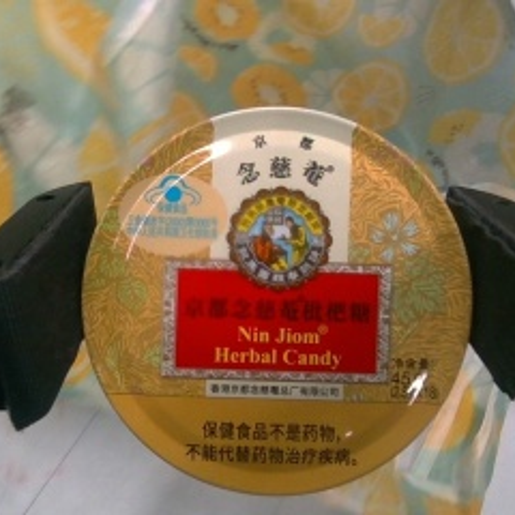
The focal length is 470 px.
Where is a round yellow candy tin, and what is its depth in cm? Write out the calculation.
Location: (277, 273)
Opposite edges: (84, 300), (471, 300)
Apparent size = 471 - 84 = 387 px
Actual size ~ 6.3 cm
Distance = focal length * actual size / apparent size = 470 * 6.3 / 387 = 7.7 cm
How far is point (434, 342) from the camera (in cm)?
7.5
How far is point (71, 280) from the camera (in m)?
0.084
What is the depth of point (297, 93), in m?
0.300
